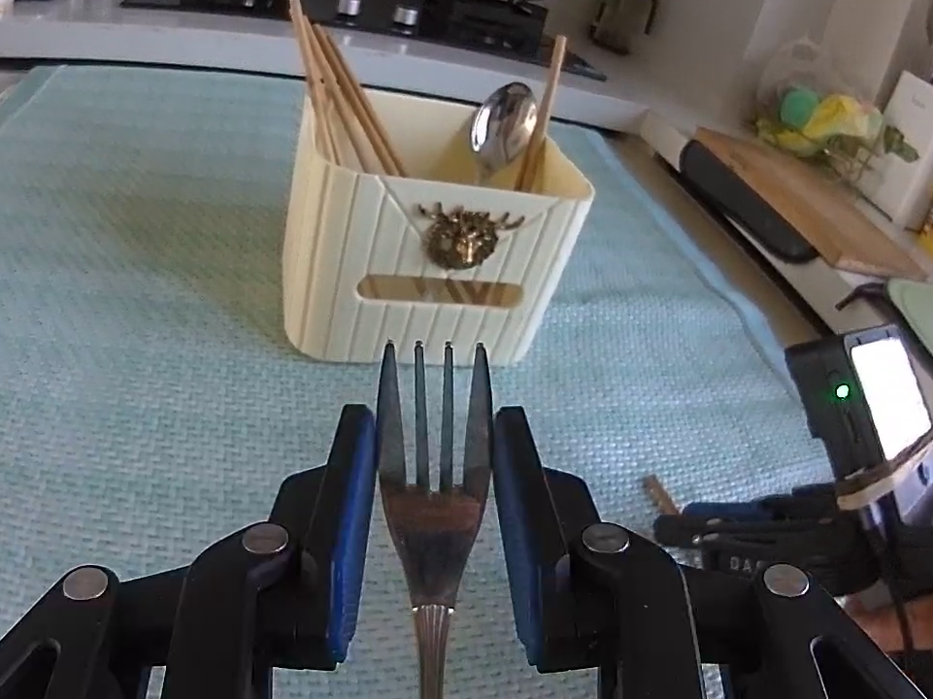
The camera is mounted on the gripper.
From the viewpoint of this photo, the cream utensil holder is 322mm away.
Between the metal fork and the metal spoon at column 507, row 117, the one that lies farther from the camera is the metal spoon.
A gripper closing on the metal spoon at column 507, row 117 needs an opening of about 55mm.
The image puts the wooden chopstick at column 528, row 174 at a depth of 390mm.
